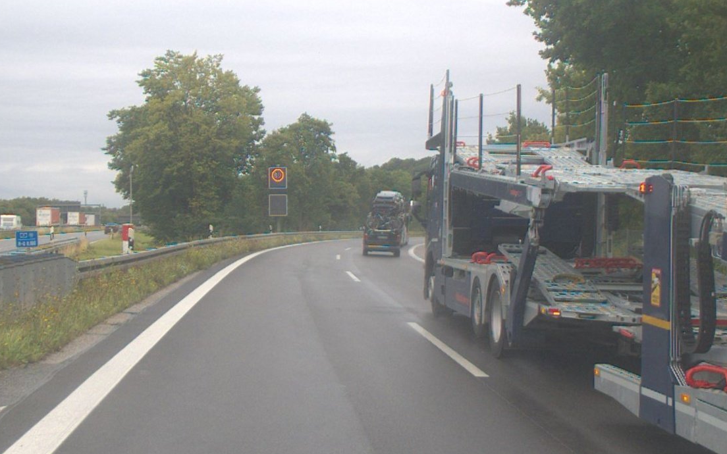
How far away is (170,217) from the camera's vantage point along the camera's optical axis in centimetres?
6126

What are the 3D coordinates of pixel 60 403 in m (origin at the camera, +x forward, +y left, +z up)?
(8.65, 2.50, -1.40)

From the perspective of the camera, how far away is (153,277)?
2312cm

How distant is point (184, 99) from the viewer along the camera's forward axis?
51585 mm

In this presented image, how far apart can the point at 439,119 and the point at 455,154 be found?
89.7 inches

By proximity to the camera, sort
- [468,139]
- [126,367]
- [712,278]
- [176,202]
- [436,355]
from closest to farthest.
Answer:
[712,278] < [126,367] < [436,355] < [468,139] < [176,202]

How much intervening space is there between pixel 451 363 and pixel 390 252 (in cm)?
4171

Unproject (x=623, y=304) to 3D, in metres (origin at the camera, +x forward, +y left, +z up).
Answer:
(10.14, -2.40, -0.69)

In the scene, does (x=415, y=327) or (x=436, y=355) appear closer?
(x=436, y=355)

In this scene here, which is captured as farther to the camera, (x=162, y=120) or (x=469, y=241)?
(x=162, y=120)

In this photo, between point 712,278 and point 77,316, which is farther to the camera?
point 77,316

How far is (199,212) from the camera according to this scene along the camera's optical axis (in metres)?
51.7

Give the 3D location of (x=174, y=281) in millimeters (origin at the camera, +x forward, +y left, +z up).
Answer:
(24706, 4439, -1230)

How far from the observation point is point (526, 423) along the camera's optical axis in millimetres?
8576

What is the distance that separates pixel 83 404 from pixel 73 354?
124 inches

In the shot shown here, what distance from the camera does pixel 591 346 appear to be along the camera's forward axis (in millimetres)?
10825

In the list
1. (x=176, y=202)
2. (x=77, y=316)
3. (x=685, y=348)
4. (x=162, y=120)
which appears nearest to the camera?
(x=685, y=348)

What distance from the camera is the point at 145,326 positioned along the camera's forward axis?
15171 mm

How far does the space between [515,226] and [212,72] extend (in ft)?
113

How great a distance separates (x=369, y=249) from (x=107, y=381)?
140ft

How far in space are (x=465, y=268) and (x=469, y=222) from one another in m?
1.74

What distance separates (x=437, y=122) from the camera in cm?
1822

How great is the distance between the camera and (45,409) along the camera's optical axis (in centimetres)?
829
